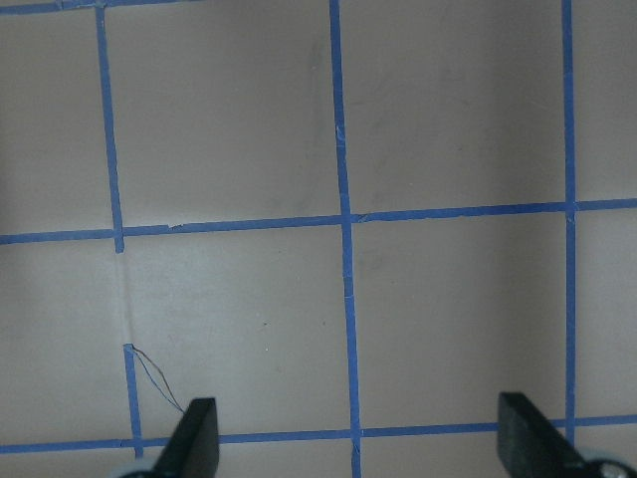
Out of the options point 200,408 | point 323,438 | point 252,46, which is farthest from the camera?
point 323,438

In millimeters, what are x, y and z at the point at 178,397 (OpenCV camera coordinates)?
(-159, 178, 519)

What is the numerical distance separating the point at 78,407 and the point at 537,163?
22.54 inches

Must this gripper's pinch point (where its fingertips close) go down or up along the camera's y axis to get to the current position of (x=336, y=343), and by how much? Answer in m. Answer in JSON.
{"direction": "down", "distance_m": 0.057}

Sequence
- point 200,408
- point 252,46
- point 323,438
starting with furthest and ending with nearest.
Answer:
point 323,438 > point 252,46 > point 200,408

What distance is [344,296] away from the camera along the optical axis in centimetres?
50.4

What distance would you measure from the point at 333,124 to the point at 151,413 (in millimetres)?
379

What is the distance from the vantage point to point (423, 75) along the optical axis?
48.0 centimetres

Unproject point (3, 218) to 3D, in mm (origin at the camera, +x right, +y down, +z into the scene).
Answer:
(-346, -22, 502)

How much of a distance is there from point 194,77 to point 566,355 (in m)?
0.500

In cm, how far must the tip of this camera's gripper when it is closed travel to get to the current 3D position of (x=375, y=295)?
34.7

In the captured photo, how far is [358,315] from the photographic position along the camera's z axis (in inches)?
19.93

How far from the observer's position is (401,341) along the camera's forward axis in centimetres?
50.8

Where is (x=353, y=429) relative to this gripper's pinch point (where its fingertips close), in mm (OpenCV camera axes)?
(26, 156, 359)

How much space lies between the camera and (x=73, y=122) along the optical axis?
1.609 ft

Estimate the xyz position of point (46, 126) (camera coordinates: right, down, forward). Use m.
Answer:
(-0.292, -0.119, 0.491)

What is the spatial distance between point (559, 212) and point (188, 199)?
0.396 metres

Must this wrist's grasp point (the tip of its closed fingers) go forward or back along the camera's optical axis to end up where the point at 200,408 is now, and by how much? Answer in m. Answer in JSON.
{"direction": "back", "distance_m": 0.023}

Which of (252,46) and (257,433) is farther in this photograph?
(257,433)

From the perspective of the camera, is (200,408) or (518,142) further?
(518,142)

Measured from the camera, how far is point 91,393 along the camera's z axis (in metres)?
0.521

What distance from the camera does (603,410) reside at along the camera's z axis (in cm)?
51.2

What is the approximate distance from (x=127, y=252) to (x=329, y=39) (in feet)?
1.024

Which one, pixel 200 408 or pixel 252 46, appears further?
pixel 252 46

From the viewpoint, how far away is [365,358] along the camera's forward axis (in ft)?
1.676

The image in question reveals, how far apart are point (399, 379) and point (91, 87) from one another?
0.457m

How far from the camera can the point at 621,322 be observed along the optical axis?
502 millimetres
